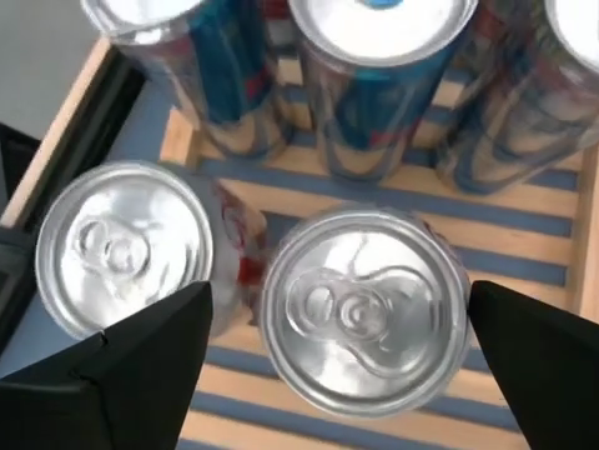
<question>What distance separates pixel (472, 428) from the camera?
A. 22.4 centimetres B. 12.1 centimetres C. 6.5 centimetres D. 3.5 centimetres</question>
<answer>A.</answer>
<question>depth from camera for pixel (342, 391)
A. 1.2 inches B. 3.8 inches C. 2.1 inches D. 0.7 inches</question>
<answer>B.</answer>
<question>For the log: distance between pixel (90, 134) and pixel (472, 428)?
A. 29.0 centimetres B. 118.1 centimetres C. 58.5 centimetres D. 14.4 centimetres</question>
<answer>A.</answer>
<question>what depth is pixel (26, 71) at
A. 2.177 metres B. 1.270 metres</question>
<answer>B.</answer>
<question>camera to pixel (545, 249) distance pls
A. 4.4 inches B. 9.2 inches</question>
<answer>B.</answer>
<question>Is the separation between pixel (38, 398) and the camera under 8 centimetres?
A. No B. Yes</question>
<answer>B.</answer>
